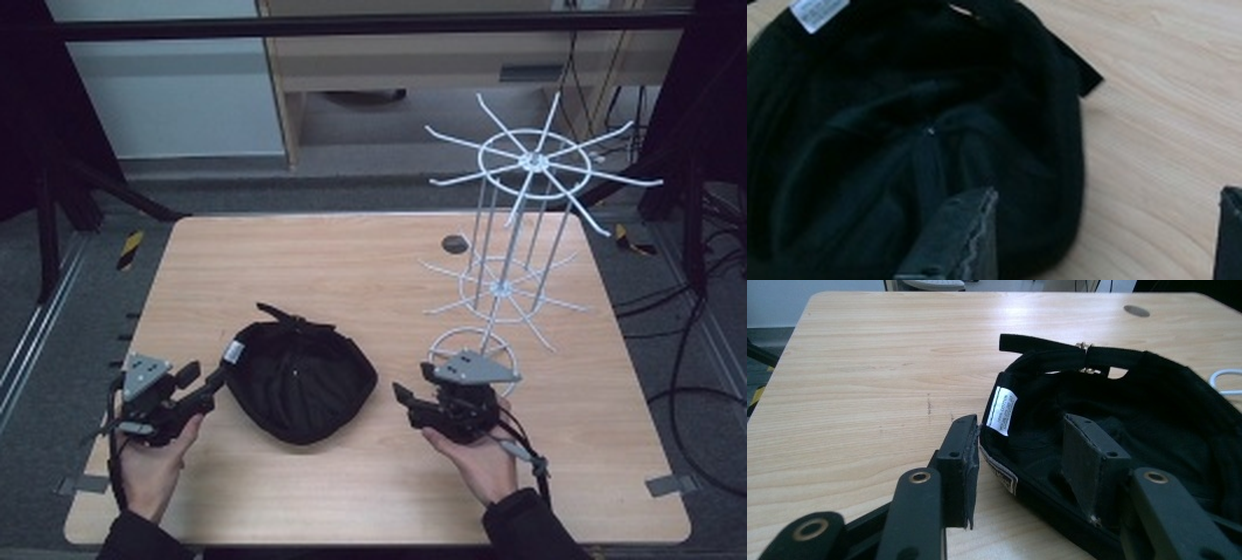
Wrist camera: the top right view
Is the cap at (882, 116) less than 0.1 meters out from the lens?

Nope.

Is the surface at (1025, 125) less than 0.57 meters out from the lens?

Yep.

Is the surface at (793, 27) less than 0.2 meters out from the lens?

Nope.

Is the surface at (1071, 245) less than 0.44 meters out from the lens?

Yep.

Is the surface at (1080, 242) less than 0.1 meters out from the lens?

Nope.

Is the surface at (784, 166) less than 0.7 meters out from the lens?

Yep.

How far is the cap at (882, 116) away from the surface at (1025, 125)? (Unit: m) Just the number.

0.074

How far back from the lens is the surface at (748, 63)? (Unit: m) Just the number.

0.298

